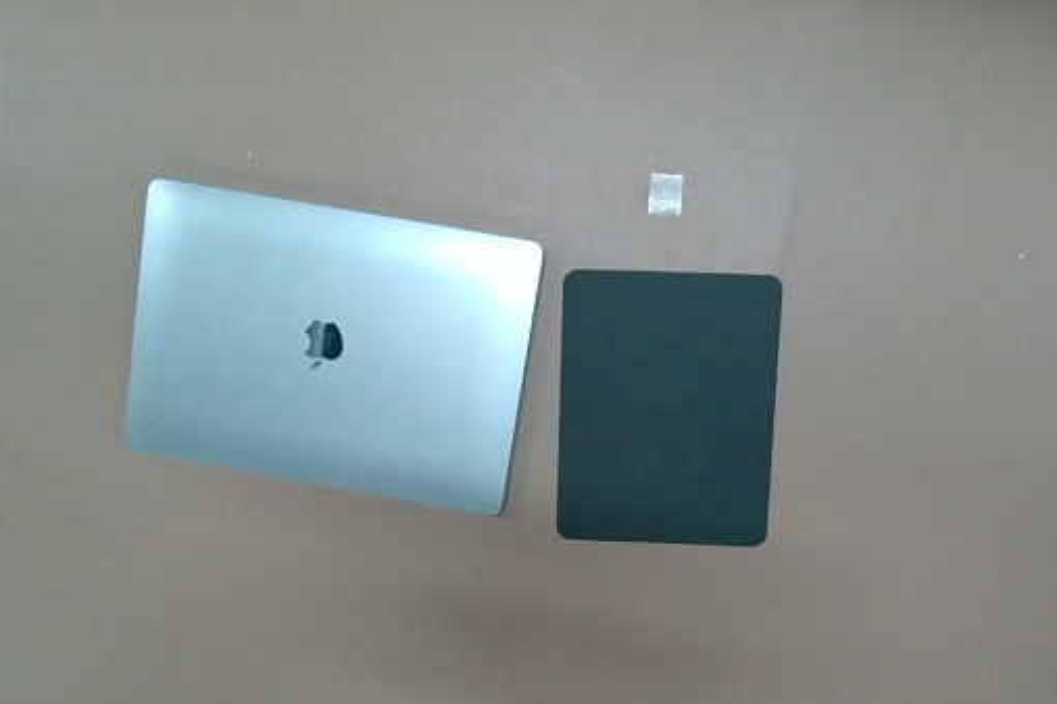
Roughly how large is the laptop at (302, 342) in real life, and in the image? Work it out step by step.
Actual size ≈ 30.5 cm
Edges: (136, 314), (522, 380)
Apparent size = sqrt((522 - 136)^2 + (380 - 314)^2) = 392 px
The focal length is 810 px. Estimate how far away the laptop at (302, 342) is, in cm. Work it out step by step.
Depth = focal length * actual size / apparent size = 810 * 30.5 / 392 = 63.0 cm
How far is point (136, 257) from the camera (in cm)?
62.3
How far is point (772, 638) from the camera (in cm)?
63.8
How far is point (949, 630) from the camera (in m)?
0.629
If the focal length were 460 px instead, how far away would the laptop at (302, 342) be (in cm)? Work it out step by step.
Depth = focal length * actual size / apparent size = 460 * 30.5 / 392 = 35.8 cm
